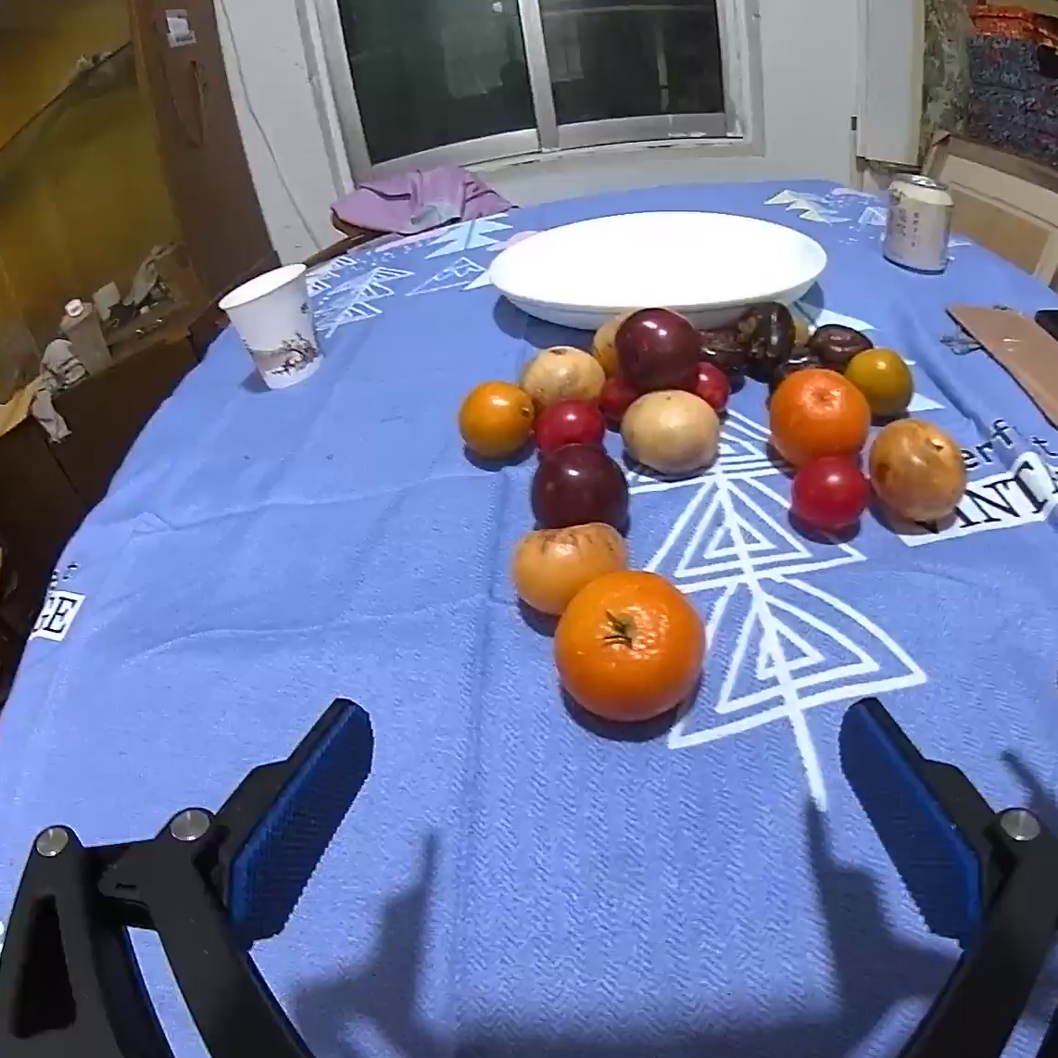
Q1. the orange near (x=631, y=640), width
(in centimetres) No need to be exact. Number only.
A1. 4

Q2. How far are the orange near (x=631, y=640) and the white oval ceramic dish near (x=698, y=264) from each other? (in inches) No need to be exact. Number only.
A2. 16

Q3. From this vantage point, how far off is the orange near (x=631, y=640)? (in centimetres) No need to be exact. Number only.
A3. 15

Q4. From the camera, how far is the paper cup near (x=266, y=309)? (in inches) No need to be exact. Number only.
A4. 13

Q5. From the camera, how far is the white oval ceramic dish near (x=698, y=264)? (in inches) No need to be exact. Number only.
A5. 17

